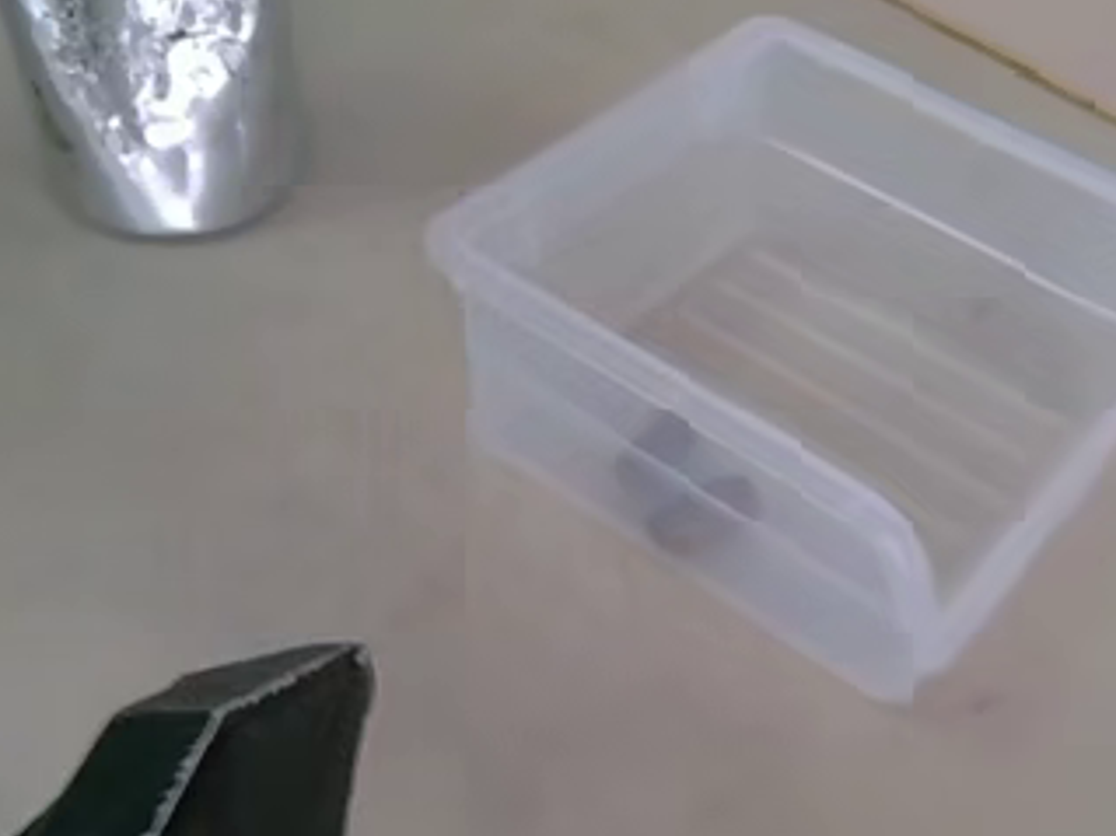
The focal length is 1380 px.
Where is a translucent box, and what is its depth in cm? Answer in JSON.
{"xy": [809, 323], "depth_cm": 28.9}
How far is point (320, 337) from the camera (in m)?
0.279
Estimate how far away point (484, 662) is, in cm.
23.5
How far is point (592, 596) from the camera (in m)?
0.247
